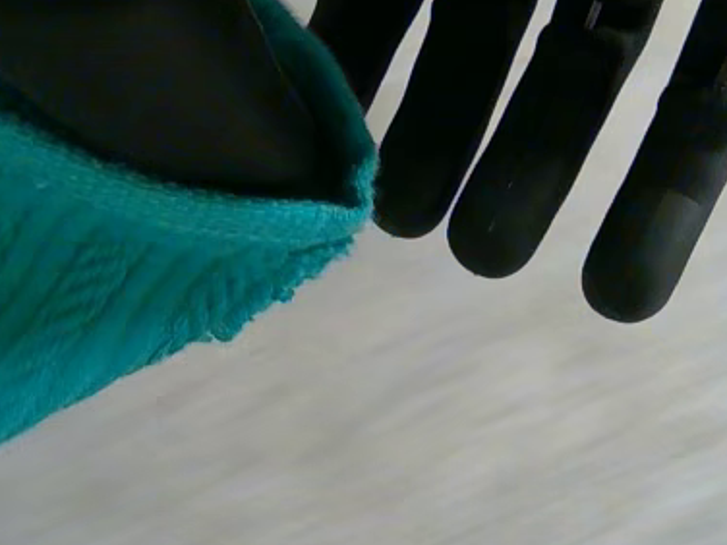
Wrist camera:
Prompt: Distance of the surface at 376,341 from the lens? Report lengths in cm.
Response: 55.1 centimeters

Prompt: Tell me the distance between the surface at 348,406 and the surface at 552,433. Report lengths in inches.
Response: 6.3 inches

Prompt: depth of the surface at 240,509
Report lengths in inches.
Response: 21.0 inches

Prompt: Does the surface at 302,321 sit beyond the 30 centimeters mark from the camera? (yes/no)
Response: Yes

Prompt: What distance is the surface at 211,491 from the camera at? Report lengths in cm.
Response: 52.8 centimeters

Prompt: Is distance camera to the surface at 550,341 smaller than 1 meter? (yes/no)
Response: Yes

